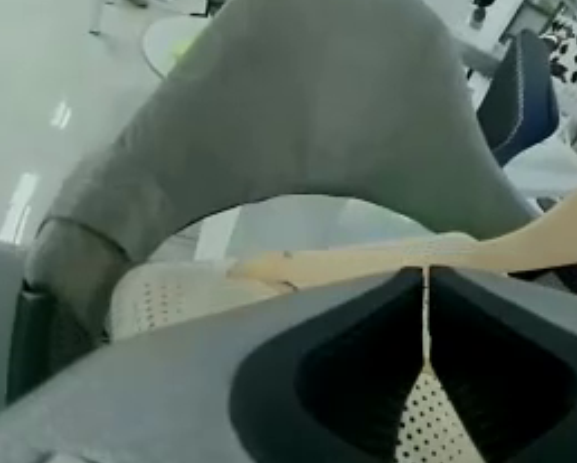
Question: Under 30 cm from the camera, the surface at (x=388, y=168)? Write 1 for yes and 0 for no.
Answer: 0

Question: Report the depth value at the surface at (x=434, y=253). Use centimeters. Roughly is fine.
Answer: about 19 cm

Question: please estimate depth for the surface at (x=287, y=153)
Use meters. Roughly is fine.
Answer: about 0.37 m

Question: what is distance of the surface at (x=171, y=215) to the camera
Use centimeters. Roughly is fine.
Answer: about 30 cm

